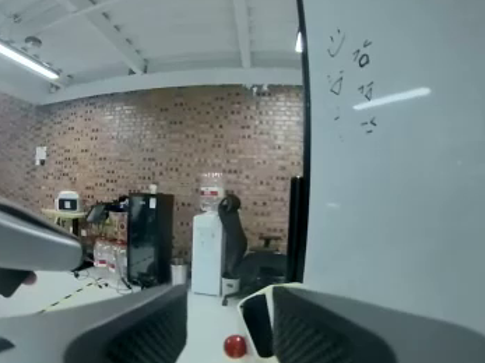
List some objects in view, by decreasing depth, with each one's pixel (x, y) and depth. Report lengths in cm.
white trash can: [179, 272], 216.3 cm
black refrigerator: [150, 224], 213.0 cm
black office chair: [257, 268], 173.5 cm
red ball: [235, 346], 21.7 cm

